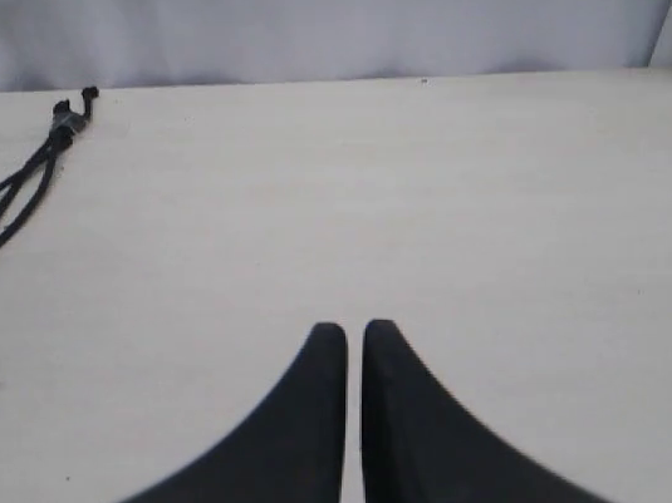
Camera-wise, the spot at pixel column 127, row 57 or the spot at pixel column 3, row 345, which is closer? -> the spot at pixel column 3, row 345
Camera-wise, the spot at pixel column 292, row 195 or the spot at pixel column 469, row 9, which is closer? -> the spot at pixel column 292, row 195
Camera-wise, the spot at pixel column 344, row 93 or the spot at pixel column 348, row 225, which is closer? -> the spot at pixel column 348, row 225
